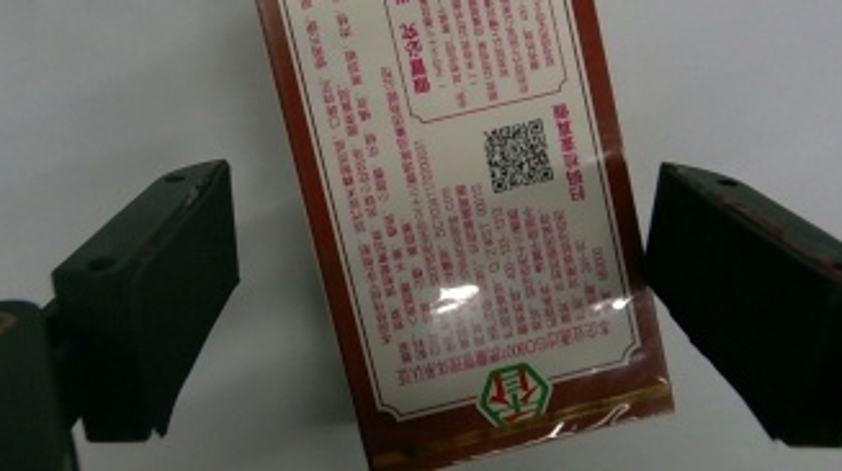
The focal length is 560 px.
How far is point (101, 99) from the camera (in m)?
0.125
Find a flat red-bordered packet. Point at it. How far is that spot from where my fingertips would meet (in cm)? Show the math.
Where the fingertips would meet: at (436, 199), depth ~ 11.4 cm
Flat red-bordered packet: at (449, 150), depth ~ 10.2 cm
Ahead = object depth - fingertip depth = 10.2 - 11.4 = -1.2 cm
Right of the fingertips ~ 0.1 cm
Down from the fingertips ~ -1.0 cm
Total distance = sqrt(ahead**2 + right**2 + down**2) = sqrt((-1.2)**2 + 0.1**2 + (-1.0)**2) = 1.6 cm
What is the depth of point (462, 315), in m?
0.103
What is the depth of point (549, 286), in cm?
10.3
